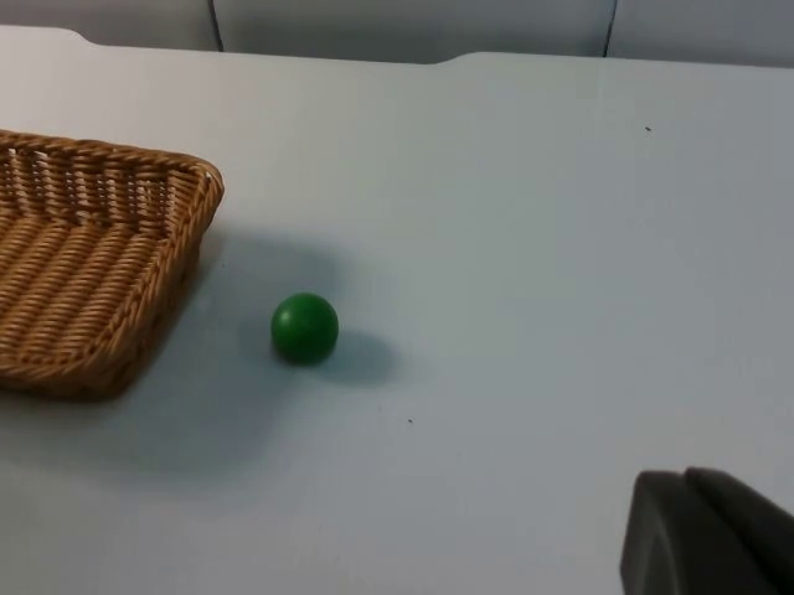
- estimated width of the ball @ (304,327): 4.3 cm
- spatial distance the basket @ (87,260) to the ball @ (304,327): 18.8 cm
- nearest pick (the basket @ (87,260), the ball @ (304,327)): The ball
